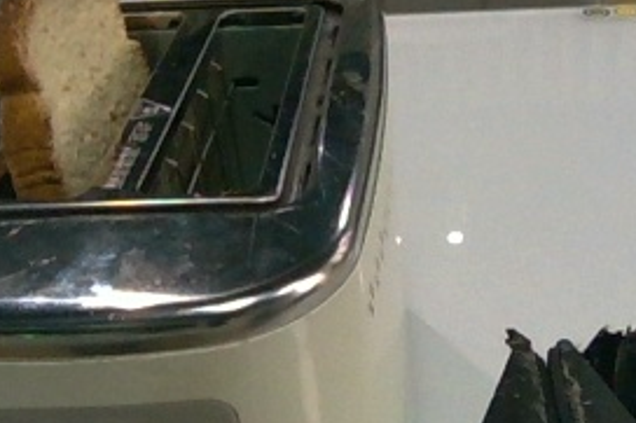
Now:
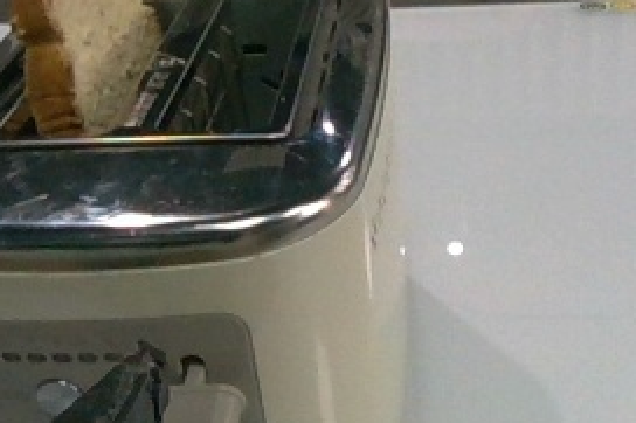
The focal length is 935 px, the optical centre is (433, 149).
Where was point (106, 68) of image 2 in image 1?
[87, 113]
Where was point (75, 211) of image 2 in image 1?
[51, 291]
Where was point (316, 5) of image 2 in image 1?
[310, 41]
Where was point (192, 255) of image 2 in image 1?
[177, 341]
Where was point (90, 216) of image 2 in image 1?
[67, 295]
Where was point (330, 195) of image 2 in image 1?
[326, 266]
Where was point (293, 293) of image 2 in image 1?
[285, 374]
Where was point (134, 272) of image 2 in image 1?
[113, 359]
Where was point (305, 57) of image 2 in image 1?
[297, 103]
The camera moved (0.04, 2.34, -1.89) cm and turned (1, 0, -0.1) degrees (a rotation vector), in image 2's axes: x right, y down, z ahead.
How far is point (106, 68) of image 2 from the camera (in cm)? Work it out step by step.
Same point in image 1: (87, 113)
Lens distortion: small
With the camera's turn undone = (87, 113) rotated by (-1, 0, 0.1) degrees = (87, 129)
Shift in y = 129 - 68 = 61 px
Pixels from centre = 129 - 149 = -20 px
Depth = (focal length · move down - pixels from centre · move ahead) / shift = (935 · 2.34 - (-20) · (-1.89)) / 61 = (2187.9 - 37.8) / 61 = 2150.1 / 61 = 35.2 cm
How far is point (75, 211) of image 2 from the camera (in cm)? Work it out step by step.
Same point in image 1: (51, 291)
Lens distortion: small
With the camera's turn undone = (51, 291) rotated by (-1, 0, 0.1) degrees = (50, 307)
Shift in y = 307 - 211 = 96 px
Pixels from centre = 307 - 149 = 158 px
Depth = (focal length · move down - pixels from centre · move ahead) / shift = (935 · 2.34 - 158 · (-1.89)) / 96 = (2187.9 - (-298.62)) / 96 = 2486.52 / 96 = 25.9 cm
